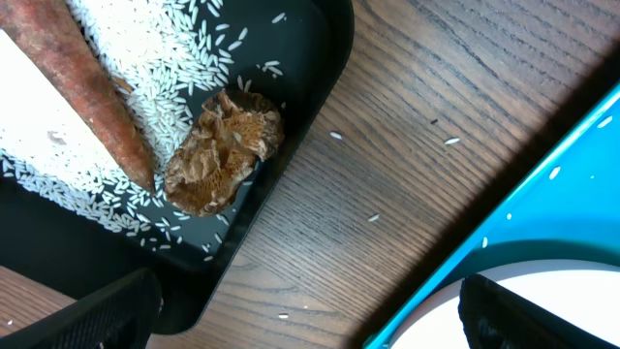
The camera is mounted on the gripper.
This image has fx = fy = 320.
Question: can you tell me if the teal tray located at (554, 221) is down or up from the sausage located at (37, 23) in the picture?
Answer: down

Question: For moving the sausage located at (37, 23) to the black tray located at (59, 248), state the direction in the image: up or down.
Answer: down

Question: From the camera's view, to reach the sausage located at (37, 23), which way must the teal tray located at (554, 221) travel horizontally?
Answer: left

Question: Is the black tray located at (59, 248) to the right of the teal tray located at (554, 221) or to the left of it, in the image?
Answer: left

